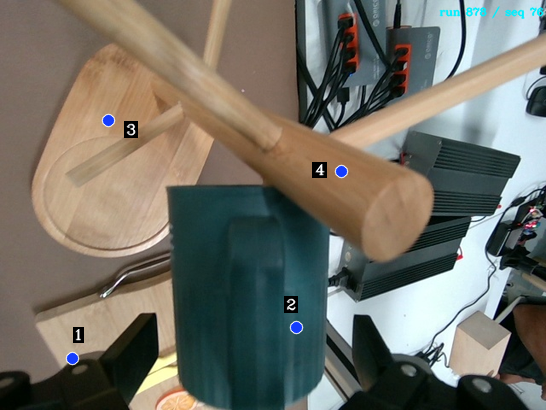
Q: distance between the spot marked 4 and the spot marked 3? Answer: 27 centimeters
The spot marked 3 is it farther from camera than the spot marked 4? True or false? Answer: true
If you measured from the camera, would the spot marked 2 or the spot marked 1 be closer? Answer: the spot marked 2
